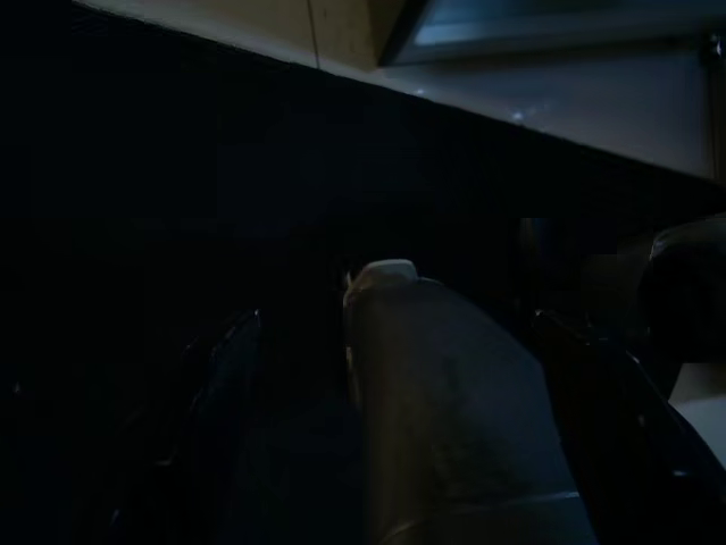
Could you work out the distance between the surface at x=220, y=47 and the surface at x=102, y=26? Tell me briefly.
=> Somewhere around 13.5 centimetres.
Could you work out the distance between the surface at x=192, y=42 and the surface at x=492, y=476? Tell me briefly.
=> Somewhere around 60.2 centimetres.
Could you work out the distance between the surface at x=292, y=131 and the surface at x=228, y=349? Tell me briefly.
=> Somewhere around 53.4 centimetres.
